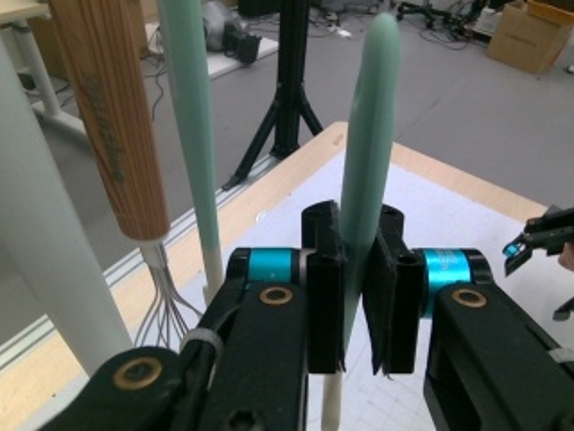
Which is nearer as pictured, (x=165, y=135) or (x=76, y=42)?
(x=76, y=42)

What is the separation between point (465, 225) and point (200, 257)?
417 millimetres

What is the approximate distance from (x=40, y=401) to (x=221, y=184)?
1.270 metres

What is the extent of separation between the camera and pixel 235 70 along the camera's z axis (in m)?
2.391

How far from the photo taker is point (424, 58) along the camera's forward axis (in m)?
2.760

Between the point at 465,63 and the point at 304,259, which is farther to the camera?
the point at 465,63

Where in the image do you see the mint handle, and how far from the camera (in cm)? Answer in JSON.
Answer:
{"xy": [370, 153], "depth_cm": 7.9}

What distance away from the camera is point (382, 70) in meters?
0.072

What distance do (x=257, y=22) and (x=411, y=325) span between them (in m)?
3.303

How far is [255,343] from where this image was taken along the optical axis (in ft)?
0.193

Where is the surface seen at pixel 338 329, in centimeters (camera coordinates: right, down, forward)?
(1.1, 2.4, 8.3)

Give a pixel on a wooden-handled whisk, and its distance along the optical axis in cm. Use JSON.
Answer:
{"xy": [113, 135], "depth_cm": 12.6}

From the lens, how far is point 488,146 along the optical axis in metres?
1.980

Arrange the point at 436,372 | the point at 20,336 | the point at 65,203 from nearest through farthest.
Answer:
the point at 436,372, the point at 65,203, the point at 20,336

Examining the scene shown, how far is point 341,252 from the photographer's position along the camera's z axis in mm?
85

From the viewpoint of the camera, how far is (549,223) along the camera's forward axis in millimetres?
419

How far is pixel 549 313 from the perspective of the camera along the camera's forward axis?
50.1cm

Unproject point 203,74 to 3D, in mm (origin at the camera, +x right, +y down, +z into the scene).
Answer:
(-21, -36, 100)
